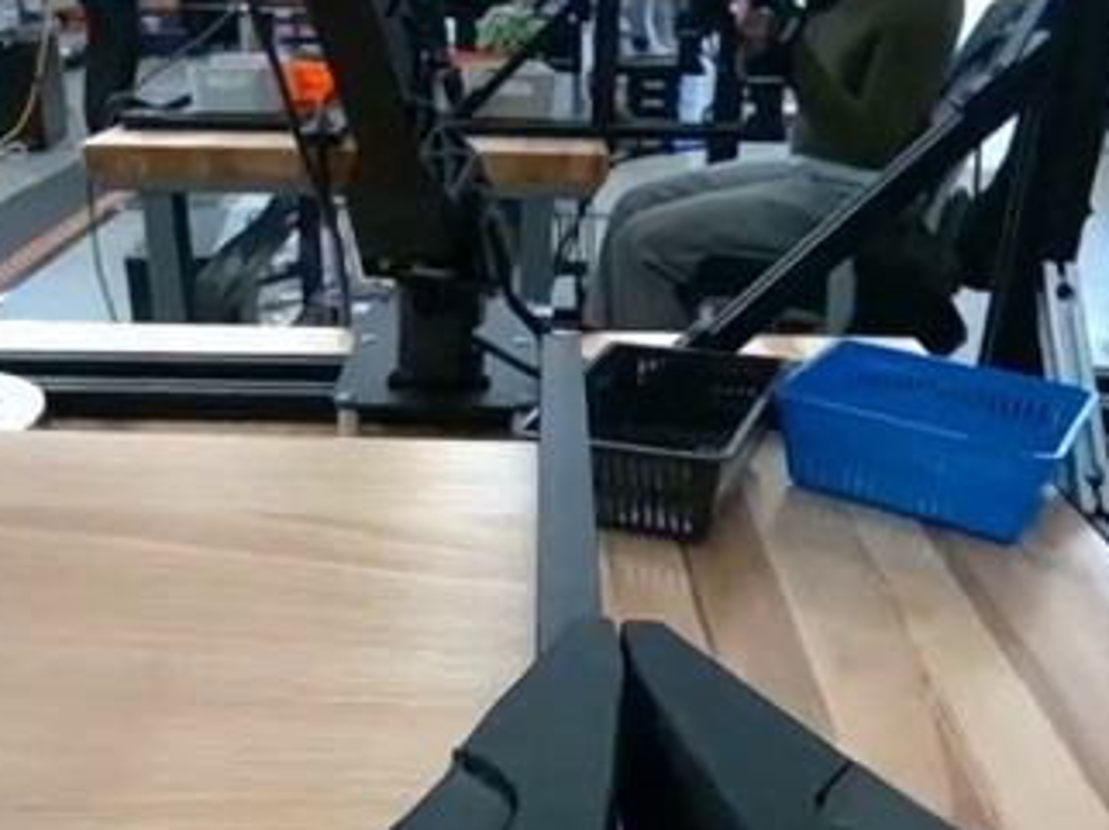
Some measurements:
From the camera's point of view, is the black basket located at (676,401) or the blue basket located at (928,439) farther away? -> The black basket.
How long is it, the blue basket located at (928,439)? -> 15.0 centimeters.
